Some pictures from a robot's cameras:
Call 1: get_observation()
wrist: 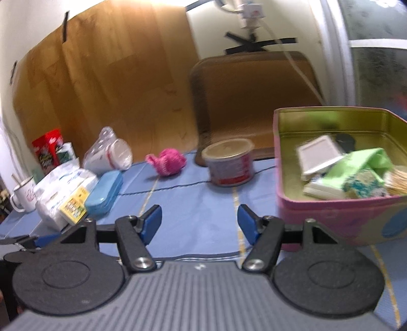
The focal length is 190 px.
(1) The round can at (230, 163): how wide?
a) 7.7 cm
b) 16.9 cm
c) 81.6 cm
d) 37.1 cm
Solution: a) 7.7 cm
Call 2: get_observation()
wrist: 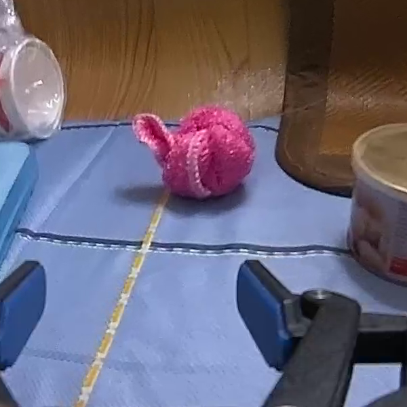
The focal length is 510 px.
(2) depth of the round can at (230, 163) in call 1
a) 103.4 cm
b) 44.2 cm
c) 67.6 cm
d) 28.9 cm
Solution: d) 28.9 cm
